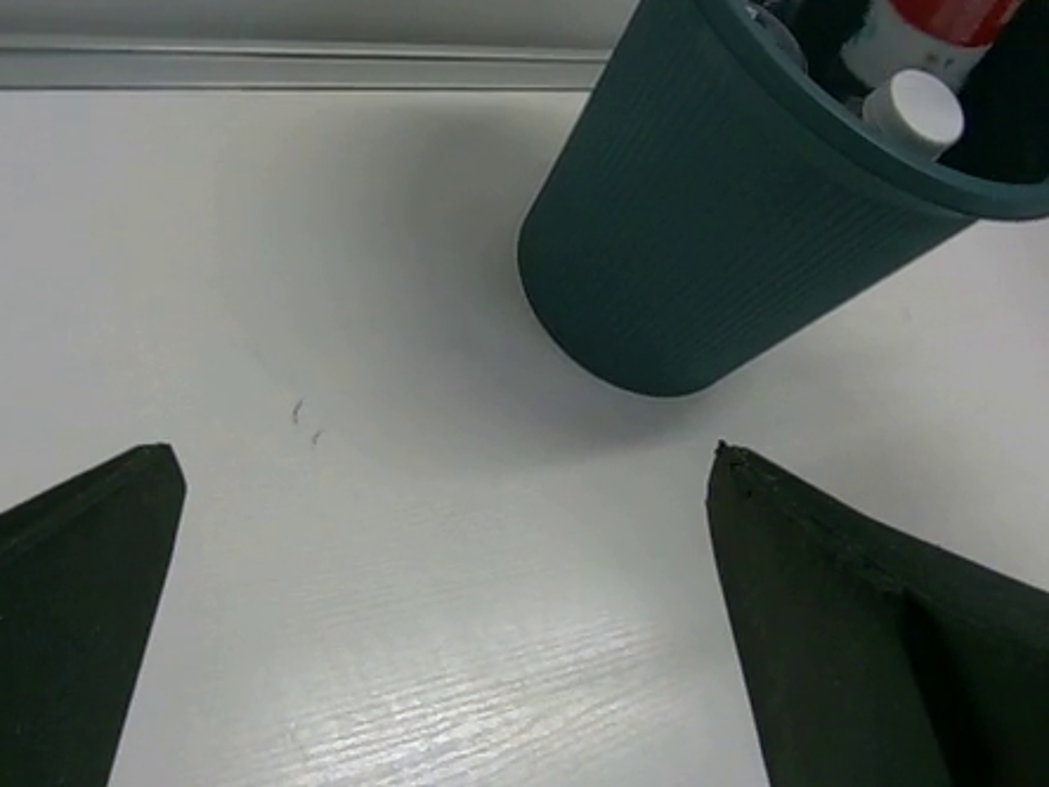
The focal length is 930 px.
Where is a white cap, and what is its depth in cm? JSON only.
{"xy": [910, 109], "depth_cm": 41.0}
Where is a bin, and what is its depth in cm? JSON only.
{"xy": [717, 204], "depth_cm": 41.8}
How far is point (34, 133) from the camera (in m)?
0.504
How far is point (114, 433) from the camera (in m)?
0.438
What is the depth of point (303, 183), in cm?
55.3
